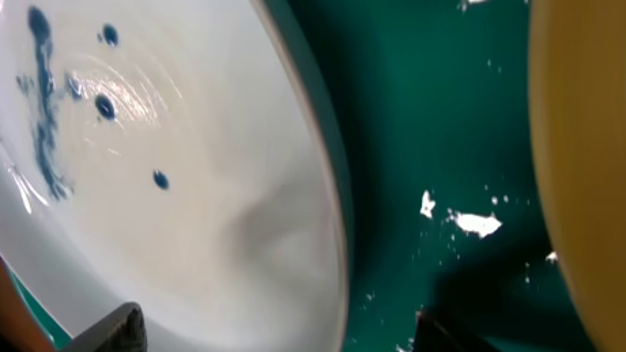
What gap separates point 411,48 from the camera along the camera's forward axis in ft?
0.264

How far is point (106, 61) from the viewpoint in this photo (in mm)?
118

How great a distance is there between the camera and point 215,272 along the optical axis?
134mm

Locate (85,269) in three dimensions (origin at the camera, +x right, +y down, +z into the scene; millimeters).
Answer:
(-97, 40, 180)

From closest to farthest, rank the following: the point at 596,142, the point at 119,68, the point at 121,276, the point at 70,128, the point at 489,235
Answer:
1. the point at 596,142
2. the point at 489,235
3. the point at 119,68
4. the point at 70,128
5. the point at 121,276

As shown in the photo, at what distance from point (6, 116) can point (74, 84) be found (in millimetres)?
56

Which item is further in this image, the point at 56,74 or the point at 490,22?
the point at 56,74

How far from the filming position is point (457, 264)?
0.096 m

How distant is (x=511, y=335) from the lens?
97 mm

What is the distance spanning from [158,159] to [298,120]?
0.053 metres

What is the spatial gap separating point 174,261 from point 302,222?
6.1 cm

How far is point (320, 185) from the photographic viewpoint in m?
0.097

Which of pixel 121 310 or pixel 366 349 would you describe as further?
pixel 366 349

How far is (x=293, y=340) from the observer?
12.4 cm

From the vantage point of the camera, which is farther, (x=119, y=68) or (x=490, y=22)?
(x=119, y=68)

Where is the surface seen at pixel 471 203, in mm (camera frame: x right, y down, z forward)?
(31, 5, 88)

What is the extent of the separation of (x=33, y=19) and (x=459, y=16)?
12.2 cm

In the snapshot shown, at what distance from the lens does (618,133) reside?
6.9 centimetres

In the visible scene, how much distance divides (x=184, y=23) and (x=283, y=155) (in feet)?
0.125

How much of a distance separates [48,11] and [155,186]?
60mm

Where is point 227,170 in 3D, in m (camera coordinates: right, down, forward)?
(-0.022, -0.001, 0.111)

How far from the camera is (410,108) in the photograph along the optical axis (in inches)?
3.37

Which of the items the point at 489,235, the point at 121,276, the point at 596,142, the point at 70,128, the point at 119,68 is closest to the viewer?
the point at 596,142
